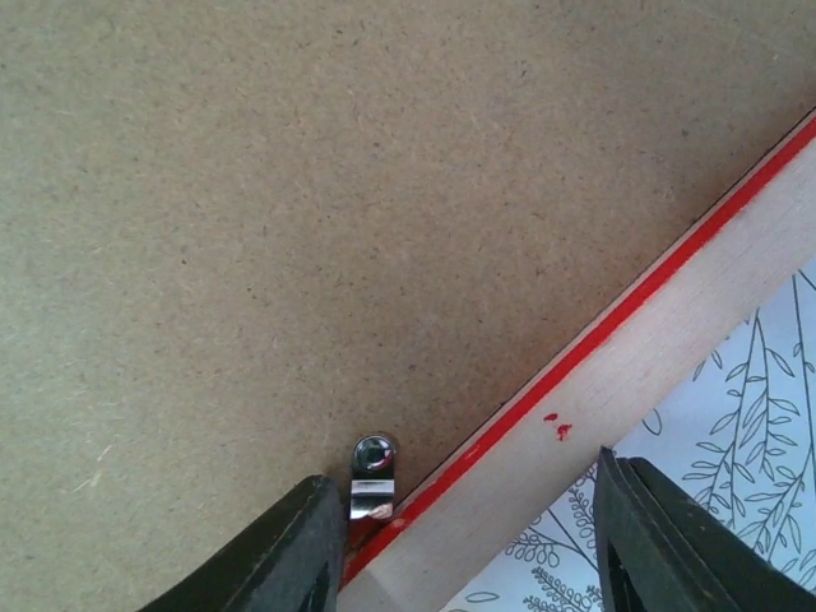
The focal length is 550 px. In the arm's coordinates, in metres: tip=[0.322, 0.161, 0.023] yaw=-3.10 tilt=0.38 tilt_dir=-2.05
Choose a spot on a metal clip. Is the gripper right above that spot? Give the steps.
Metal clip: pixel (372, 474)
Spot straight below the gripper: (468, 505)
Gap right in the picture ≈ -0.016 m
Gap up in the picture ≈ 0.004 m
Picture right, in the arm's axes = (cos(yaw), sin(yaw)) = (cos(-3.10), sin(-3.10)) = (-0.999, -0.042)
Picture up, in the arm's axes = (-sin(yaw), cos(yaw)) = (0.042, -0.999)
Move = gap right × picture right + gap up × picture up = -0.016 × (-0.999, -0.042) + 0.004 × (0.042, -0.999) = (0.016, -0.003) m
Goal = tip + move = (0.322, 0.161) + (0.016, -0.003) = (0.338, 0.158) m
Distance to move = √(0.016² + (-0.003)²) = 0.016 m
Lined up (within 0.02 m)? 0.016 < 0.02, so yes
